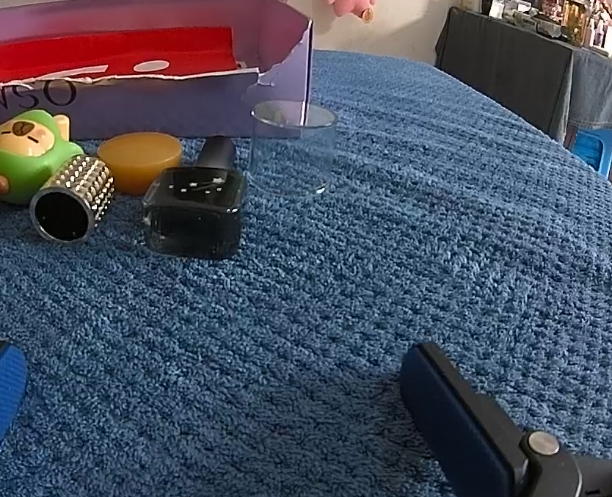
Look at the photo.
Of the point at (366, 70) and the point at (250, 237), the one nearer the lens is the point at (250, 237).
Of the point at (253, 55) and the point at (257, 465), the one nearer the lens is the point at (257, 465).
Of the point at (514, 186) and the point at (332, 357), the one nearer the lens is the point at (332, 357).
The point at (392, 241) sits 175 mm from the camera.
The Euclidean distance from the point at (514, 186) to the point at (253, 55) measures 276 mm.
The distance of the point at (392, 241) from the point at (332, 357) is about 66 mm.
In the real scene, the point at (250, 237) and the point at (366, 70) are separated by 329 mm, point to point.
